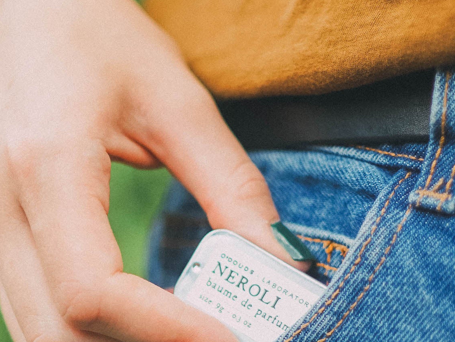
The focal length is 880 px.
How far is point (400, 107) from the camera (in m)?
0.339
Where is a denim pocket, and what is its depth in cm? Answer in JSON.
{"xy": [326, 233], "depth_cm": 35.3}
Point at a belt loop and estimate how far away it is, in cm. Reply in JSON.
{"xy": [451, 139], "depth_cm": 32.6}
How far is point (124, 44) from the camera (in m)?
0.367
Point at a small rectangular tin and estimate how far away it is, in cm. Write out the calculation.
Location: (247, 289)
Opposite edges: (189, 262), (305, 314)
Span in the image = sqrt((305 - 189)^2 + (314 - 262)^2) = 127 px
Physical span ≈ 5.0 cm
Distance from the camera = focal length * physical span / span in the image = 880 * 5.0 / 127 = 34.6 cm
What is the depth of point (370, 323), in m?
0.322
